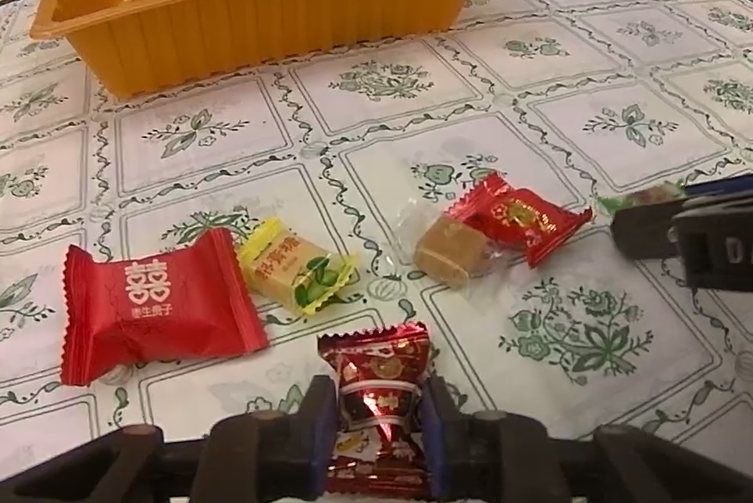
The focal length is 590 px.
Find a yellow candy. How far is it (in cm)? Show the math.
Pixel: (300, 273)
Opposite edges: (276, 304), (307, 240)
Apparent size = sqrt((307 - 276)**2 + (304 - 240)**2) = 71 px
Physical size ~ 2.5 cm
Depth = focal length * physical size / apparent size = 590 * 2.5 / 71 = 20.8 cm
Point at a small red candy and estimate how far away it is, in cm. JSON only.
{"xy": [518, 218], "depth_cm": 20.1}
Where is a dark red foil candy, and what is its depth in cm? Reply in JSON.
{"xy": [378, 392], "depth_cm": 15.0}
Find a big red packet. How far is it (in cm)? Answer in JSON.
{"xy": [156, 305], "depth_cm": 17.0}
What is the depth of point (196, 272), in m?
0.18
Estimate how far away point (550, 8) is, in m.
0.37
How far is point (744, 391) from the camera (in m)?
0.17
